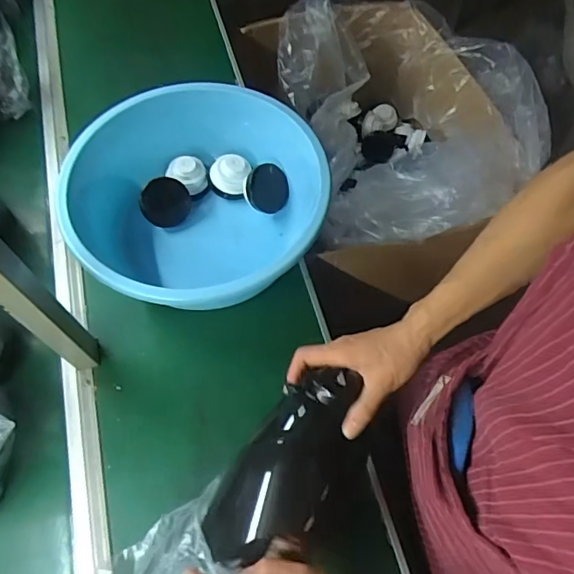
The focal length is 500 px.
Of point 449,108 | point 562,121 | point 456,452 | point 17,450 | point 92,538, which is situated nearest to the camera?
point 456,452

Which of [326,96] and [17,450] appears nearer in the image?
[17,450]

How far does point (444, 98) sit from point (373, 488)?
2.680 ft

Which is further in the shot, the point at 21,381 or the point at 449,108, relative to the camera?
the point at 449,108

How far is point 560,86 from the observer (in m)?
1.757

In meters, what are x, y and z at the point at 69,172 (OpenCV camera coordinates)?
(-0.302, -0.159, 0.697)

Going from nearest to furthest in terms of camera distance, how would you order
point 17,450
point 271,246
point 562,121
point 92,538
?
point 92,538 < point 17,450 < point 271,246 < point 562,121

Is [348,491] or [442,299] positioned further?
[348,491]

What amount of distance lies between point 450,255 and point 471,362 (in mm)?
358

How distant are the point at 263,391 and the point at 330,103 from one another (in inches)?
26.39

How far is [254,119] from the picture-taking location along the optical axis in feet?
2.535

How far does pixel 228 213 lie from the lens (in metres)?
0.812

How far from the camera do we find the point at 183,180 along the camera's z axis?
2.577 ft

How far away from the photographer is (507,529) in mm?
380

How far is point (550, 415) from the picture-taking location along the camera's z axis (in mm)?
315

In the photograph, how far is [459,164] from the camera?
0.755 meters

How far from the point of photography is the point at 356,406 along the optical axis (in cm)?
51.3

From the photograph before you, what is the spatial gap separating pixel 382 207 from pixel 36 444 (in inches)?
25.05

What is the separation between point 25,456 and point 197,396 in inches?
9.44

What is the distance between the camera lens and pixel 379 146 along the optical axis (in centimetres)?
117.9

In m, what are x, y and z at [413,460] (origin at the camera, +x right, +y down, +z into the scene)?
(0.132, 0.180, 0.519)

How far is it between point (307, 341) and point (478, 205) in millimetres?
338

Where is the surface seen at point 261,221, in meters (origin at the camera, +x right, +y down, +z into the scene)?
(-0.041, -0.104, 0.802)
